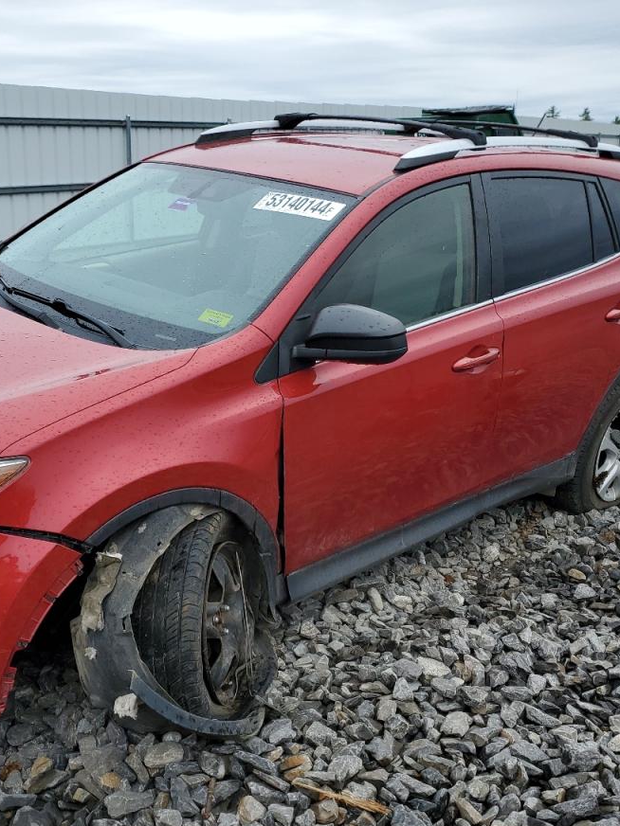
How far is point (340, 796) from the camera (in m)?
2.578
